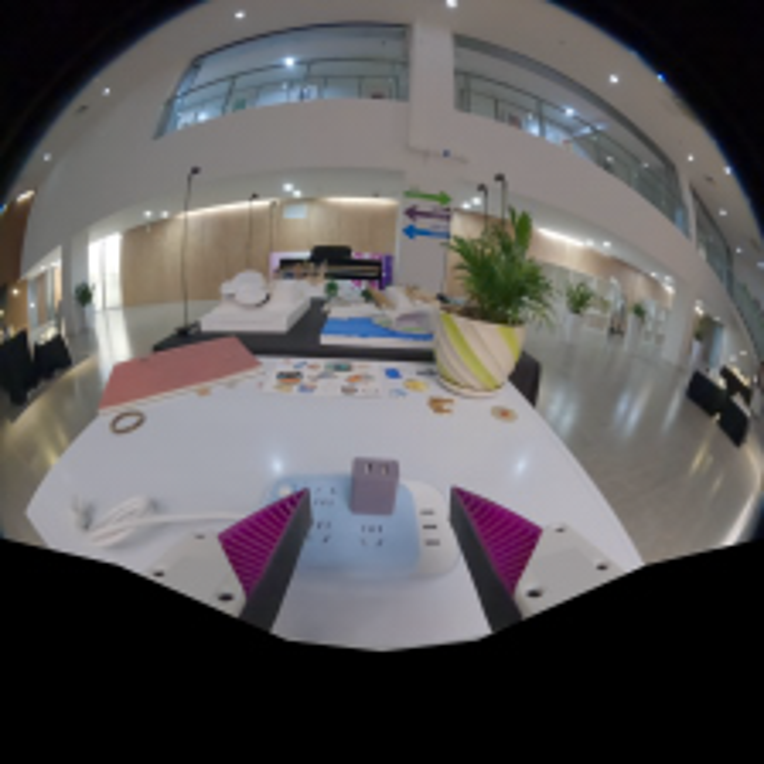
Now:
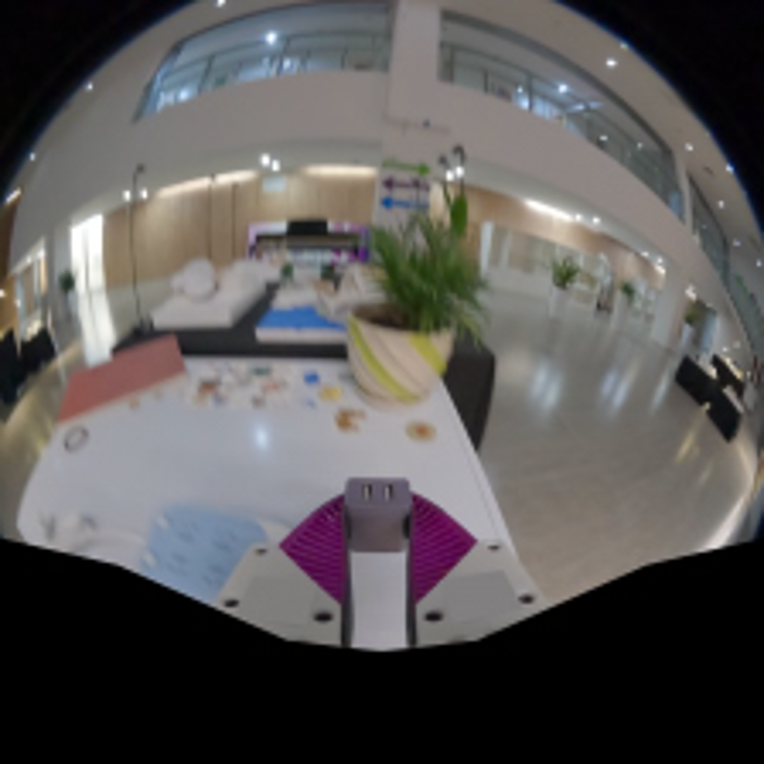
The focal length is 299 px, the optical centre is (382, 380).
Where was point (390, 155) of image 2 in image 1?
[413, 184]
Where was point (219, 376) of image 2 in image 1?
[299, 370]
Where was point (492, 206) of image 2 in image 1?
hidden
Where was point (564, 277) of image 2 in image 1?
[578, 303]
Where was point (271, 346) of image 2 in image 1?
[338, 349]
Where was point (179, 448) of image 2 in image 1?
[273, 429]
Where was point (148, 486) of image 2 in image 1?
[242, 464]
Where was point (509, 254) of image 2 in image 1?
hidden
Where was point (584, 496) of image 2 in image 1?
[611, 504]
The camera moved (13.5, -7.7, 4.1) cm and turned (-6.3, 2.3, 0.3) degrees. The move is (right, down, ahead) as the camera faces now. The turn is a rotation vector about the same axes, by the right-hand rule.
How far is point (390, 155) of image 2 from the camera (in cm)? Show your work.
Match in image 1: (413, 184)
Lens distortion: too large to triangulate
Depth by eye ≈ 266.0 cm
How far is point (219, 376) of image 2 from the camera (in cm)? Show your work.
Match in image 1: (299, 370)
Lens distortion: too large to triangulate
Depth by eye ≈ 54.7 cm
